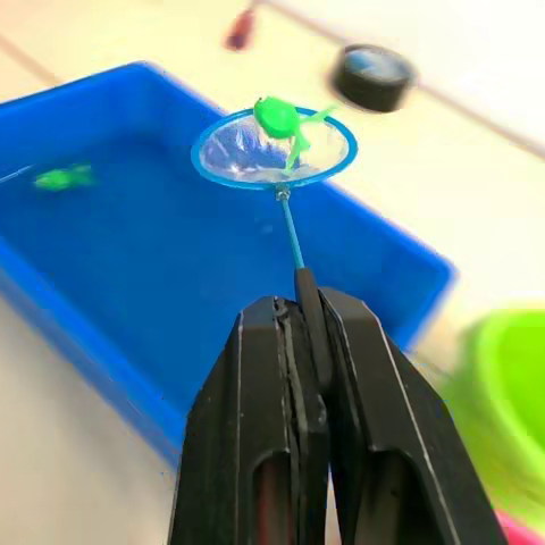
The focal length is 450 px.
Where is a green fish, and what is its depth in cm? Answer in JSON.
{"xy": [61, 178], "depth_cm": 31.6}
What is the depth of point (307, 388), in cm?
6.5
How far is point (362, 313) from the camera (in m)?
0.08
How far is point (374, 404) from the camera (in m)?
0.06
